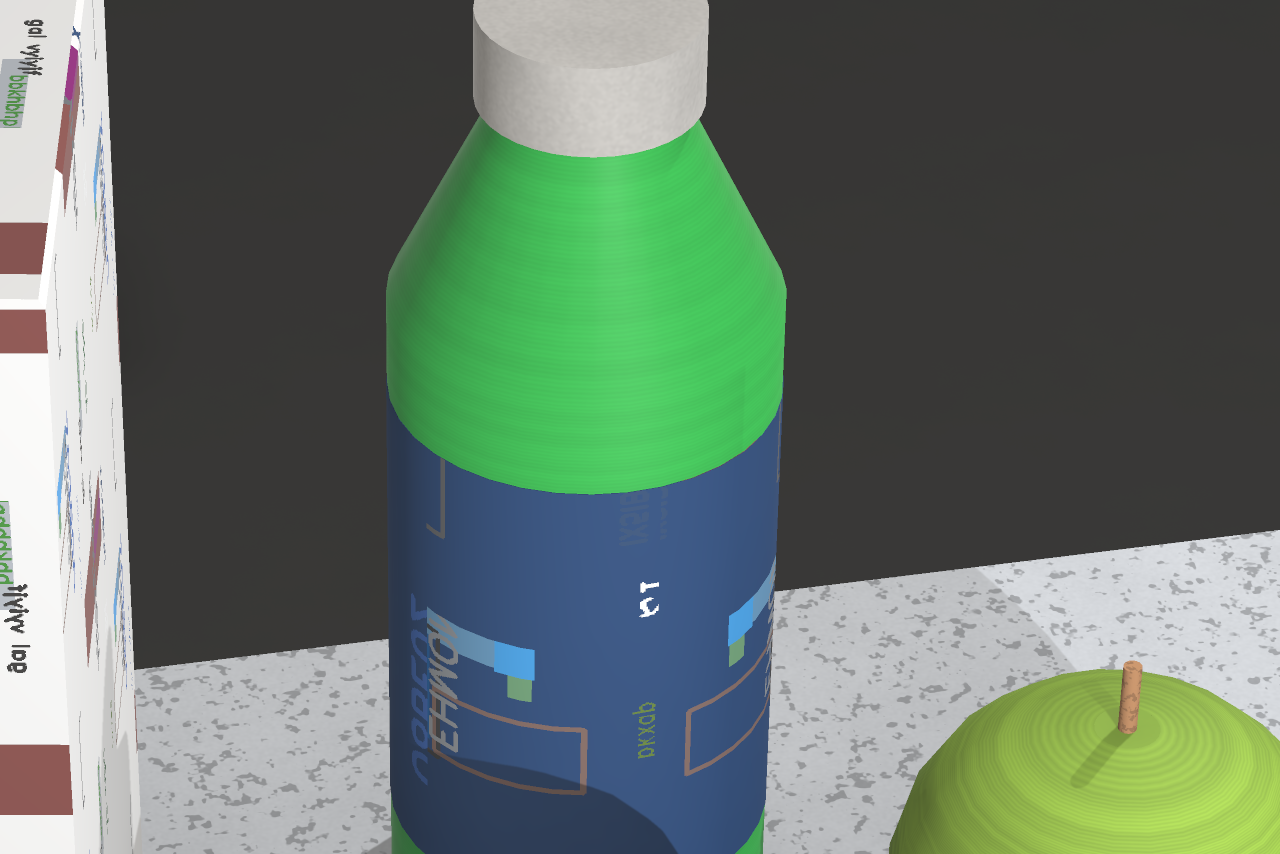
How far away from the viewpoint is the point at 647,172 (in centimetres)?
67.1

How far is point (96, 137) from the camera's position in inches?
25.31

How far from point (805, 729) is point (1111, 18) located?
1861mm

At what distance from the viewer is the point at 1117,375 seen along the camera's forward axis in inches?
92.86

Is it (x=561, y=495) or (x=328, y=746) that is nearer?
(x=561, y=495)

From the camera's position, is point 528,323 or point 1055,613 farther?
point 1055,613

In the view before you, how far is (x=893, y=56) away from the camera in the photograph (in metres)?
2.58

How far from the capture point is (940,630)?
0.80 meters

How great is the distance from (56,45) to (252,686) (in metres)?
0.20

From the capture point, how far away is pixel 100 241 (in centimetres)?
65.0

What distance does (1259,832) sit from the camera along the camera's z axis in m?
0.68

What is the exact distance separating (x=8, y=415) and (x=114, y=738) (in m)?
0.11

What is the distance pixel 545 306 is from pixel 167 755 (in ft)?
0.44

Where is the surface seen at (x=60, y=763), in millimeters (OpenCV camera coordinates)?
(-66, 39, 605)

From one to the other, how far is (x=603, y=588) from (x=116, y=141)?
6.024 feet

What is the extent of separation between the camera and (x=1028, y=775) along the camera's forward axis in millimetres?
686

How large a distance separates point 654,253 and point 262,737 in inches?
5.47

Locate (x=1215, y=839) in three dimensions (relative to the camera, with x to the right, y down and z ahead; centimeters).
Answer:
(7.4, 5.3, 68.0)

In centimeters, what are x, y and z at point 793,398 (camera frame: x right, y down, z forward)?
(6.8, -1.3, 233.9)

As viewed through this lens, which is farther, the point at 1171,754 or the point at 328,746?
the point at 328,746

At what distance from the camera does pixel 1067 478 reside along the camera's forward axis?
229.3 cm
